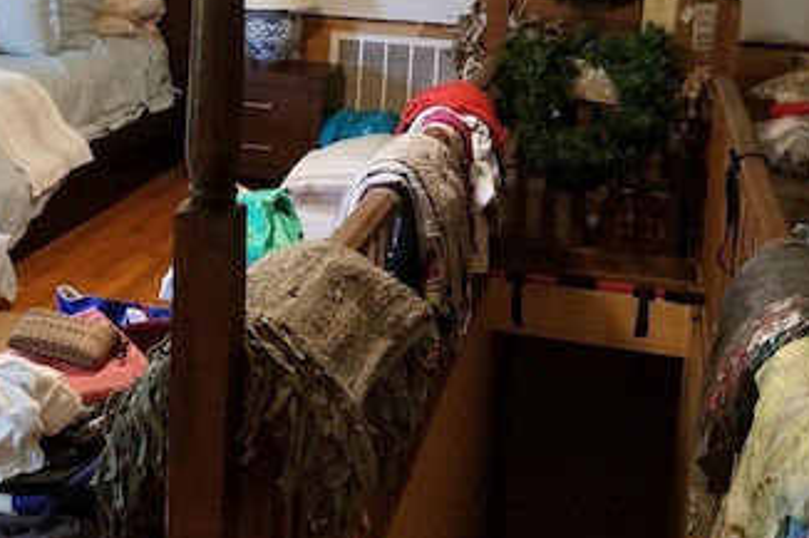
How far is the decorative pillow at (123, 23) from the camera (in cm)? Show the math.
Opposite edges: (93, 25), (157, 29)
Physical size ≈ 29.7 cm
Size in the image = √((157 - 93)² + (29 - 25)²) = 64 px
Focal length ≈ 1220 px
Depth = focal length · physical size / size in the image = 1220 · 29.7 / 64 = 566.2 cm
